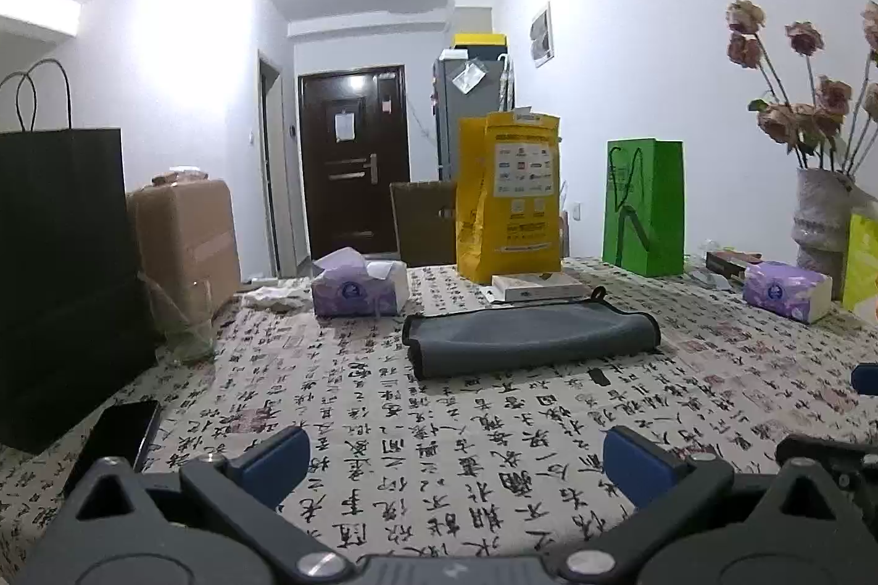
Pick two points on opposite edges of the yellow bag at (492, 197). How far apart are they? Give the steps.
Physical span ≈ 18.8 cm
Endpoints: (456, 198), (558, 196)
Apparent span = sqrt((558 - 456)^2 + (198 - 196)^2) = 102 px
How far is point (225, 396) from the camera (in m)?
0.439
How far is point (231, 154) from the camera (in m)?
2.637
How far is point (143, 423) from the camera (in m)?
0.356
